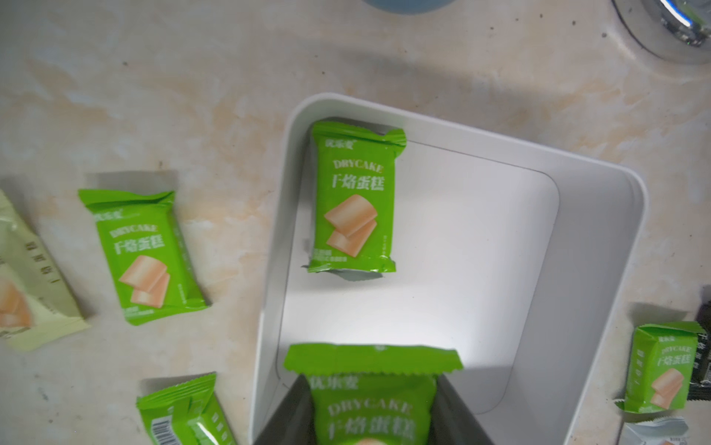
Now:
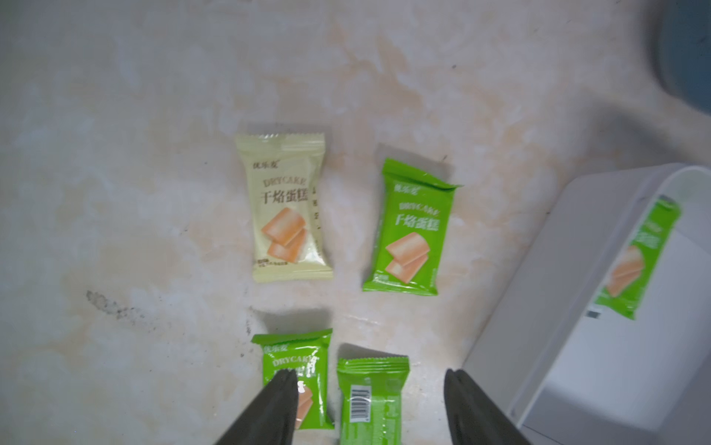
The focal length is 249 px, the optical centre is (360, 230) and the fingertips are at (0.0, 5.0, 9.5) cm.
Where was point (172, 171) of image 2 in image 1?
out of view
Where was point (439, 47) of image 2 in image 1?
[98, 48]
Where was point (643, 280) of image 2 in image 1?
[384, 227]
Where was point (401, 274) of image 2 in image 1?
[150, 300]
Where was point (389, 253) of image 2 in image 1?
[127, 284]
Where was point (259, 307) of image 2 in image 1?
[44, 372]
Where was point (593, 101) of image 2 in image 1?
[298, 43]
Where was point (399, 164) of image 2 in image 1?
[94, 191]
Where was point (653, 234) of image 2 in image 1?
[375, 175]
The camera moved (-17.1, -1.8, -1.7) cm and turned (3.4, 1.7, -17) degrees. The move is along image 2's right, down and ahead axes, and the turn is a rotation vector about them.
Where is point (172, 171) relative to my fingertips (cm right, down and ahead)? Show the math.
Match in image 1: out of view, so can't triangulate
Depth by eye ~ 16.3 cm
Right of the camera ~ -12.4 cm
Down from the camera ~ -3.7 cm
Offset = (right, down, depth) - fingertips = (-12.4, -3.7, 16.3) - (0.0, 5.0, 9.5) = (-12.4, -8.7, 6.8) cm
Between the fingers? no
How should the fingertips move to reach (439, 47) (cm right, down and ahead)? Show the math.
Match in image 1: (98, 48)
Lens distortion: small
With the camera's turn undone = (98, 48) rotated by (-3.4, -1.7, 17) degrees = (158, -2)
Disparity in x = 158 - 439 = -281 px
Pixels from centre = 158 - 360 = -202 px
Depth = (focal length * move right - pixels from centre * move ahead) / disparity = (249 * (-17.1) - (-202) * (-1.7)) / (-281) = (-4257.9 - 343.4) / (-281) = -4601.3 / (-281) = 16.4 cm
Right of the camera ~ 5.2 cm
Down from the camera ~ -11.4 cm
Offset = (right, down, depth) - fingertips = (5.2, -11.4, 16.4) - (0.0, 5.0, 9.5) = (5.2, -16.4, 6.9) cm
Between the fingers? no
